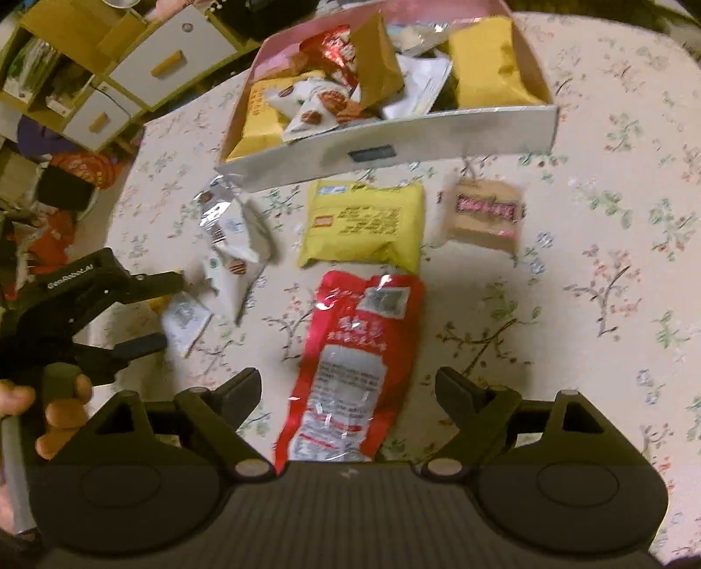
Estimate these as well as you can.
For the log: distance between the point at (309,426) and the point at (524,114), in centimetres? A rough figure will do. Tell me briefly. Around 23 centimetres.
is the point at (529,359) closer than 12 centimetres to the camera
Return a boolean. False
i need the depth for the point at (311,333)
[centimetres] A rough figure will do. Answer in a sentence. That's 21 centimetres.
For this image, is the point at (209,201) less than 40 centimetres away from the camera? Return a boolean. True
